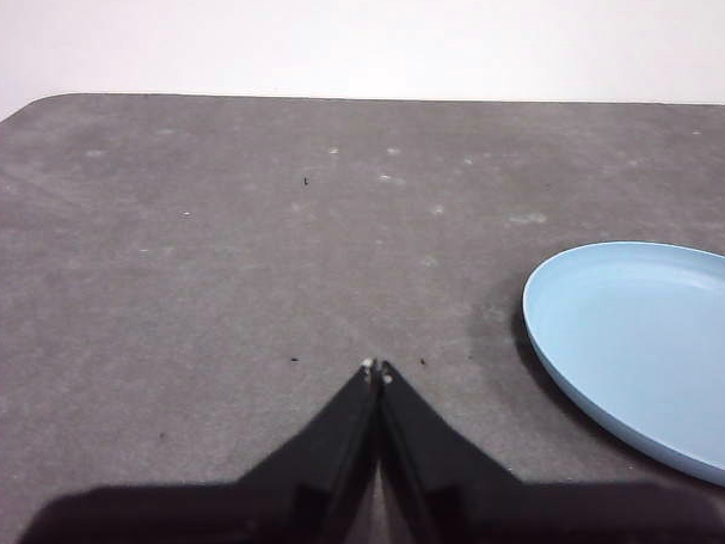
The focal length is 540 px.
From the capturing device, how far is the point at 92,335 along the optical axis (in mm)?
318

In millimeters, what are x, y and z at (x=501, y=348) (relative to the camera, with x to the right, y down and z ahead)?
(82, 45, 319)

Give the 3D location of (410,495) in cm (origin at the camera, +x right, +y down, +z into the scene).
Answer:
(0.7, 3.4, 8.4)

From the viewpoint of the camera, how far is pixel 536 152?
59.3 centimetres

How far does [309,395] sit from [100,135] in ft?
1.479

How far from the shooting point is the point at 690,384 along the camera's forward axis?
0.953 feet

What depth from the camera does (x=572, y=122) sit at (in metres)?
0.682

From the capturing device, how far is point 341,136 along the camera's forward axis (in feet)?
2.013

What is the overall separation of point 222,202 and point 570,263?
0.933 feet

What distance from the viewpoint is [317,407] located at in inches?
10.88

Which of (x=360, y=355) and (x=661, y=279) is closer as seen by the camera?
(x=360, y=355)

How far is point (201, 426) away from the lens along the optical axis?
0.869 ft

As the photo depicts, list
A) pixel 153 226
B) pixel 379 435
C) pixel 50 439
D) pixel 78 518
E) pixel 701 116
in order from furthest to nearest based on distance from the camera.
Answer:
pixel 701 116, pixel 153 226, pixel 50 439, pixel 379 435, pixel 78 518

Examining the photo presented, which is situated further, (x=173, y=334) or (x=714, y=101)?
(x=714, y=101)

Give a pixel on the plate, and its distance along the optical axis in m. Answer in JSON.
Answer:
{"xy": [649, 348], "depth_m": 0.314}

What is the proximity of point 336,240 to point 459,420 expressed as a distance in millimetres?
190

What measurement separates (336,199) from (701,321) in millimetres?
293

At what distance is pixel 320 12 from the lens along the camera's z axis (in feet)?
2.245
